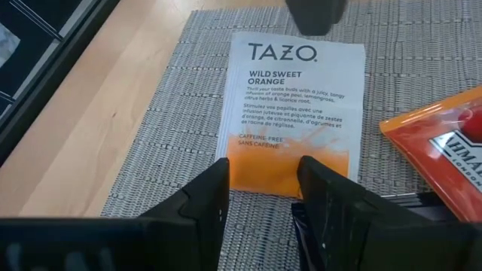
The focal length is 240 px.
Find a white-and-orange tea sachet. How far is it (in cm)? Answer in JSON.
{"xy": [293, 98], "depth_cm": 10.7}
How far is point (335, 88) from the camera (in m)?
0.107
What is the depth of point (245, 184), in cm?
10.4
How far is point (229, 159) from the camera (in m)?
0.105
